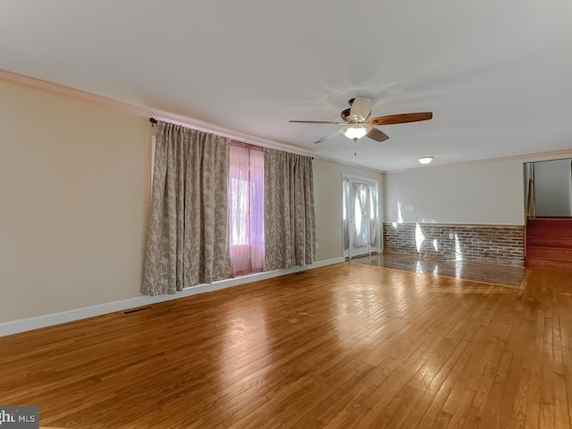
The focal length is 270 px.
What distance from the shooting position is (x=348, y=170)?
6.89m

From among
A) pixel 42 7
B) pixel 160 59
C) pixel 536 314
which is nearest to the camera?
pixel 42 7

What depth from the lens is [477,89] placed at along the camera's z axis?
9.43ft

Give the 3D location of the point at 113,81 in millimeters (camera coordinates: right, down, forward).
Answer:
(-1746, -1344, 2771)

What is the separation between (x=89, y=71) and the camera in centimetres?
256

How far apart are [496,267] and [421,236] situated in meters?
1.94

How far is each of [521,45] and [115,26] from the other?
3062mm

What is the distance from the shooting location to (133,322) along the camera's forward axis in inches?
118

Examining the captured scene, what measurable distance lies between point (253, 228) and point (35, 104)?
3.11m

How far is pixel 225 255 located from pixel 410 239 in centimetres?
570

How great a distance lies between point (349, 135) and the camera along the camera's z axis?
3.32 m

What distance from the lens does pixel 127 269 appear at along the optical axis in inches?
133

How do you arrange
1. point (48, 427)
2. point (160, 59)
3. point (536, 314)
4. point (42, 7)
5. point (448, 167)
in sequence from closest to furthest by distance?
point (48, 427) → point (42, 7) → point (160, 59) → point (536, 314) → point (448, 167)

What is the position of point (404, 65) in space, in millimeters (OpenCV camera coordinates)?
(1045, -1315, 2394)

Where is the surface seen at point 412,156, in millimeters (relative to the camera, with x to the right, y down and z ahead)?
(2848, -1306, 6118)

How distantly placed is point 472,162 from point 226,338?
703 cm

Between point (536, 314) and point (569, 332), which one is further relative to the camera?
point (536, 314)

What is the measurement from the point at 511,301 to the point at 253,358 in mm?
3521

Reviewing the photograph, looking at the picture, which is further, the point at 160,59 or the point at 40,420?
the point at 160,59

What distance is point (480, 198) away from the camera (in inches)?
261

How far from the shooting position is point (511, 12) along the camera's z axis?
178cm

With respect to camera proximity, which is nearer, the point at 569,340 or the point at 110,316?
the point at 569,340

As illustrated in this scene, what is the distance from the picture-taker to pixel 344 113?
317 centimetres
